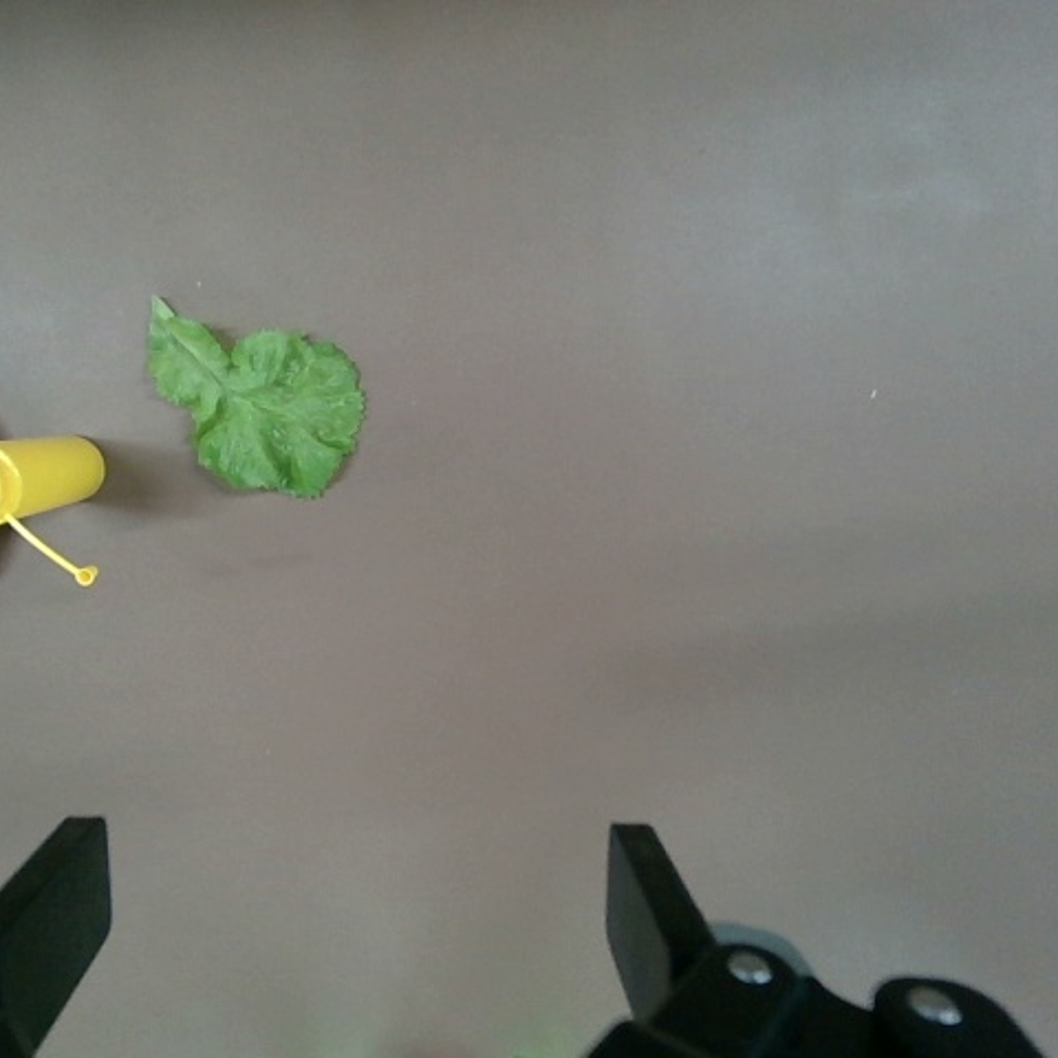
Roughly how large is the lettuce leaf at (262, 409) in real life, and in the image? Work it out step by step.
True size ≈ 14.7 cm
Opposite edges: (152, 381), (357, 434)
Size in the image = √((357 − 152)² + (434 − 381)²) = 212 px
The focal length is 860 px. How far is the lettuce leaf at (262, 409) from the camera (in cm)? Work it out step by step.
Distance from the camera = focal length × true size / size in the image = 860 × 14.7 / 212 = 59.6 cm
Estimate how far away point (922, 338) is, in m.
0.598
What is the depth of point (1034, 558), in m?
0.623
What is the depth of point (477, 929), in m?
0.669
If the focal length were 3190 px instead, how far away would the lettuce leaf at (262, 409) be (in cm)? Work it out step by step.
Distance from the camera = focal length × true size / size in the image = 3190 × 14.7 / 212 = 221.2 cm
